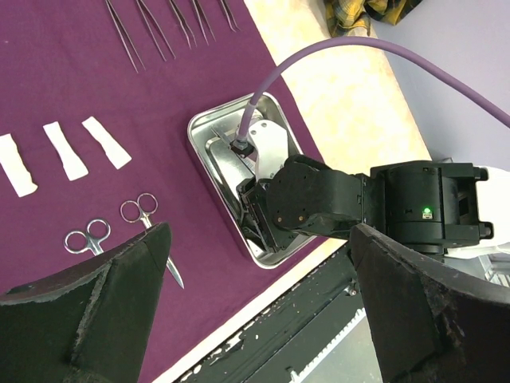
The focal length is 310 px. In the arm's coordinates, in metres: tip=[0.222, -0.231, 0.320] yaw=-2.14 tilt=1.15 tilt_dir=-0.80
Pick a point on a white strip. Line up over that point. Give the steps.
White strip: at (117, 155)
Where the gripper would land: (161, 251)
Gap right in the image ≈ -0.065 m
Gap up in the image ≈ 0.122 m
Image right, in the arm's axes = (cos(yaw), sin(yaw)) = (cos(-2.14), sin(-2.14)) = (-0.539, -0.842)
Image up, in the arm's axes = (-sin(yaw), cos(yaw)) = (0.842, -0.539)
Move = gap right × image right + gap up × image up = -0.065 × (-0.539, -0.842) + 0.122 × (0.842, -0.539) = (0.138, -0.011) m
New position = tip + move = (0.222, -0.231) + (0.138, -0.011) = (0.360, -0.242) m
Distance to move = √(0.138² + (-0.011)²) = 0.138 m
Lined up before moving (within 0.02 m)? 0.138 ≥ 0.02, so no
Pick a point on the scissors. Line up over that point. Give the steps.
Scissors: at (92, 243)
Where the gripper would land: (161, 251)
Gap right in the image ≈ -0.084 m
Gap up in the image ≈ 0.008 m
Image right, in the arm's axes = (cos(yaw), sin(yaw)) = (cos(-2.14), sin(-2.14)) = (-0.539, -0.842)
Image up, in the arm's axes = (-sin(yaw), cos(yaw)) = (0.842, -0.539)
Move = gap right × image right + gap up × image up = -0.084 × (-0.539, -0.842) + 0.008 × (0.842, -0.539) = (0.052, 0.066) m
New position = tip + move = (0.222, -0.231) + (0.052, 0.066) = (0.274, -0.165) m
Distance to move = √(0.052² + 0.066²) = 0.084 m
Lined up before moving (within 0.02 m)? 0.084 ≥ 0.02, so no
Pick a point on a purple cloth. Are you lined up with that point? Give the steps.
Purple cloth: at (66, 69)
Where the gripper would land: (161, 251)
Gap right in the image ≈ -0.135 m
Gap up in the image ≈ 0.226 m
Image right, in the arm's axes = (cos(yaw), sin(yaw)) = (cos(-2.14), sin(-2.14)) = (-0.539, -0.842)
Image up, in the arm's axes = (-sin(yaw), cos(yaw)) = (0.842, -0.539)
Move = gap right × image right + gap up × image up = -0.135 × (-0.539, -0.842) + 0.226 × (0.842, -0.539) = (0.263, -0.008) m
New position = tip + move = (0.222, -0.231) + (0.263, -0.008) = (0.485, -0.239) m
Distance to move = √(0.263² + (-0.008)²) = 0.263 m
Lined up (within 0.02 m)? 0.263 ≥ 0.02, so no
